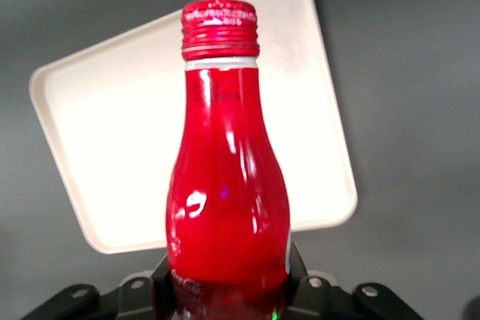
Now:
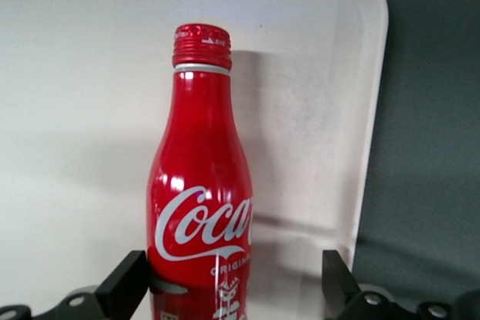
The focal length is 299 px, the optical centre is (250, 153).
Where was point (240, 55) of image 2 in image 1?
hidden
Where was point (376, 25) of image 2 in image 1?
out of view
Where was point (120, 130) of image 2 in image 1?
hidden
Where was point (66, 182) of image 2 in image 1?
[174, 144]
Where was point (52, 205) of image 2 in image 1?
[171, 161]
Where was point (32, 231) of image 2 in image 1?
[165, 179]
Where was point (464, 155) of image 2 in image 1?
[378, 44]
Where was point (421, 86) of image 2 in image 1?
[343, 16]
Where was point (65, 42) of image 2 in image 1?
[146, 68]
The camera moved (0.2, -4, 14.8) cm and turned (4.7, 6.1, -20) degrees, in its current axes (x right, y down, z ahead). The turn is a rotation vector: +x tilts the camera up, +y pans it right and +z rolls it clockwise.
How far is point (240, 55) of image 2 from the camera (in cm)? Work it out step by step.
Same point in image 1: hidden, so can't triangulate
Depth by eye: about 17.8 cm
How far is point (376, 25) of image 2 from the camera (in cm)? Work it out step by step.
Same point in image 1: out of view, so can't triangulate
Depth by eye: about 16.2 cm
